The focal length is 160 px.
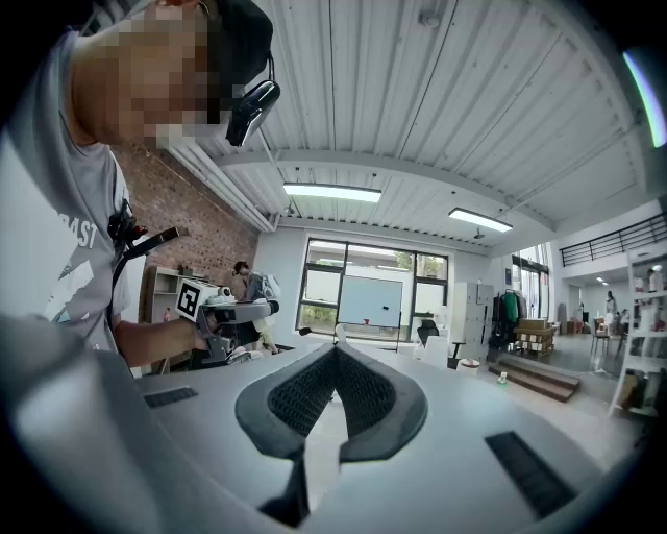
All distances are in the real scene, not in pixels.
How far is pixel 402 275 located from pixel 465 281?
1.617 metres

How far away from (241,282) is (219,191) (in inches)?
70.56

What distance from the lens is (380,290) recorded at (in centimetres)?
292.2

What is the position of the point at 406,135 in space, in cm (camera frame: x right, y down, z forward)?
(70.3, -128.1, 119.6)

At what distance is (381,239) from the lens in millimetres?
3521

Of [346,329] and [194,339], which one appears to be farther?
[346,329]

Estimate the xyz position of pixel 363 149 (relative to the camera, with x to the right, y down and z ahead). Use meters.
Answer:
(0.315, -1.292, 1.501)

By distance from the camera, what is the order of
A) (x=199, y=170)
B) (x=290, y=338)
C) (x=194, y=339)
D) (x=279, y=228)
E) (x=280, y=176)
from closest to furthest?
(x=194, y=339)
(x=199, y=170)
(x=280, y=176)
(x=290, y=338)
(x=279, y=228)

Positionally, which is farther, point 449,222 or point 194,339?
point 449,222

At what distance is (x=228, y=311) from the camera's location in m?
0.234

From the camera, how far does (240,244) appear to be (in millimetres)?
2812

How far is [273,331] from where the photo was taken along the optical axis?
124.11 inches

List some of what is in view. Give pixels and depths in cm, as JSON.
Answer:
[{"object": "brick wall", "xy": [198, 229], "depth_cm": 177.8}]

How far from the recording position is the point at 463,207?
204.1 cm

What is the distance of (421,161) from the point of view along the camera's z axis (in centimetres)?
147.4

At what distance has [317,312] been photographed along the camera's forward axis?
3.538 metres

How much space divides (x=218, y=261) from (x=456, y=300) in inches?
185.85

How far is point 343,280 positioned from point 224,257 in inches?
85.65
